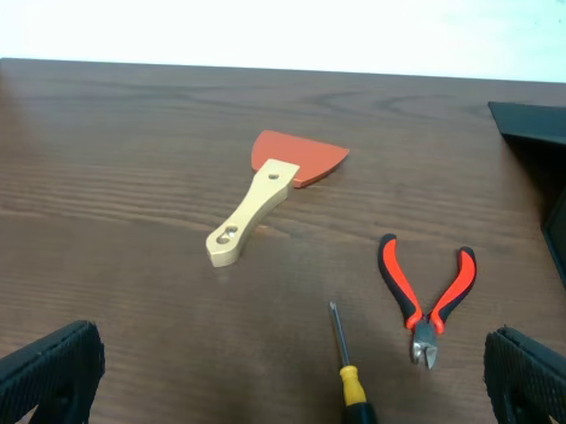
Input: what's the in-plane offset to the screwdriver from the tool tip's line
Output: It needs 1.4 inches to the right and 4.6 inches down.
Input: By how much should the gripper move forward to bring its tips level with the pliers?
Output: Estimated 4.8 inches.
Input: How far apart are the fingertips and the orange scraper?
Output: It's 11.9 inches.
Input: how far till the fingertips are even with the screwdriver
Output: Approx. 2.8 inches.
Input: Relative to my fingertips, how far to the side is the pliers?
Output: 3.4 inches to the right.
